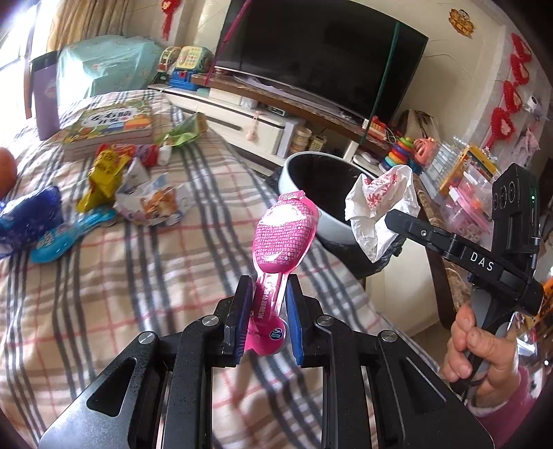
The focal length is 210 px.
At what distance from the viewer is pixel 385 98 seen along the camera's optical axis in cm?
87.6

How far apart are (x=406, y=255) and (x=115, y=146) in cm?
85.5

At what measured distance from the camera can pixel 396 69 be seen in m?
0.737

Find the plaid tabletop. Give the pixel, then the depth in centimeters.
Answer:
(138, 276), 15.2 centimeters

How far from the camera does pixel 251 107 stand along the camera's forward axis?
113.2 cm

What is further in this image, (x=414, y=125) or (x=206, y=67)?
(x=206, y=67)

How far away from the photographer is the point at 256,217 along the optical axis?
236 mm

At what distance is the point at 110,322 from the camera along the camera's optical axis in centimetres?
11.7

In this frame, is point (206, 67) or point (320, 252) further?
point (206, 67)

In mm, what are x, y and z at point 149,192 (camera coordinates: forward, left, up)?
(169, 104, 31)

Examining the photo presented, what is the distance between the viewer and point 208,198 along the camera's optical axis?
0.230 metres

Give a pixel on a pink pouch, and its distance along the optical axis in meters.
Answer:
(283, 235), 0.119 meters

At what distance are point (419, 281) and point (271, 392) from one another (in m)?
0.614

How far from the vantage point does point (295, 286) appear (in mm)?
104

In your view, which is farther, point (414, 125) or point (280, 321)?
point (414, 125)

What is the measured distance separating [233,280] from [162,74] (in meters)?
1.822

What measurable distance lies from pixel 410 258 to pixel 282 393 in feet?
2.285

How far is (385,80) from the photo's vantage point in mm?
776

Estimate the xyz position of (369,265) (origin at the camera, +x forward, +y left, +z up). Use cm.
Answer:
(24.1, -12.9, -4.8)
